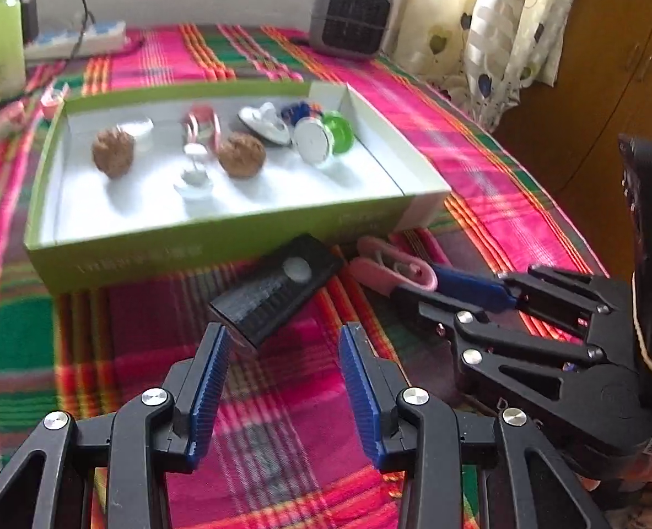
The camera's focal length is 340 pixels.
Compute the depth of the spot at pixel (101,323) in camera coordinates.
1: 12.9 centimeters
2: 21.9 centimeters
1: 12.9 centimeters
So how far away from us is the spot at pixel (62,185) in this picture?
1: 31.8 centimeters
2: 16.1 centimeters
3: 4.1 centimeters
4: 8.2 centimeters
2: 16.1 centimeters
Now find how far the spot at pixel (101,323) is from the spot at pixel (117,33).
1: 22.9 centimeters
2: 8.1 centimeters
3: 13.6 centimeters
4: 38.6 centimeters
4: 38.6 centimeters
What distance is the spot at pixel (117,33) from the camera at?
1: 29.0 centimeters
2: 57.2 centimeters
1: 29.0 centimeters
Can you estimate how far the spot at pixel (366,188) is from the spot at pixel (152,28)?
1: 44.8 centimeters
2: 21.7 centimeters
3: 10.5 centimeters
1: 44.8 centimeters
